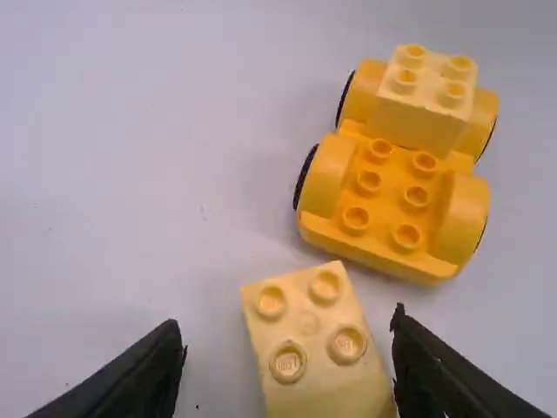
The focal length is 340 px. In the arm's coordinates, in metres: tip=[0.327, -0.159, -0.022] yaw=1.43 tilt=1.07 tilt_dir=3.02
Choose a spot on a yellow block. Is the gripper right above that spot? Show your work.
Yellow block: pixel (320, 348)
Spot straight below the gripper: (287, 335)
Error right in the picture ≈ 0.009 m
Error up in the picture ≈ -0.005 m
Picture right, in the arm's axes = (cos(yaw), sin(yaw)) = (cos(1.43), sin(1.43)) = (0.140, 0.990)
Picture up, in the arm's axes = (-sin(yaw), cos(yaw)) = (-0.990, 0.140)
Move = error right × picture right + error up × picture up = 0.009 × (0.140, 0.990) + (-0.005) × (-0.990, 0.140) = (0.006, 0.008) m
New position = tip + move = (0.327, -0.159) + (0.006, 0.008) = (0.333, -0.151) m
Length of the move = √(0.006² + 0.008²) = 0.010 m
Lined up (within 0.02 m)? 0.010 < 0.02, so yes
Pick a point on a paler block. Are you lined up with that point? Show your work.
Paler block: pixel (424, 97)
Spot straight below the gripper: (287, 335)
Error right in the picture ≈ 0.047 m
Error up in the picture ≈ 0.071 m
Picture right, in the arm's axes = (cos(yaw), sin(yaw)) = (cos(1.43), sin(1.43)) = (0.140, 0.990)
Picture up, in the arm's axes = (-sin(yaw), cos(yaw)) = (-0.990, 0.140)
Move = error right × picture right + error up × picture up = 0.047 × (0.140, 0.990) + 0.071 × (-0.990, 0.140) = (-0.064, 0.056) m
New position = tip + move = (0.327, -0.159) + (-0.064, 0.056) = (0.263, -0.103) m
Length of the move = √((-0.064)² + 0.056²) = 0.085 m
Lined up (within 0.02 m)? 0.085 ≥ 0.02, so no
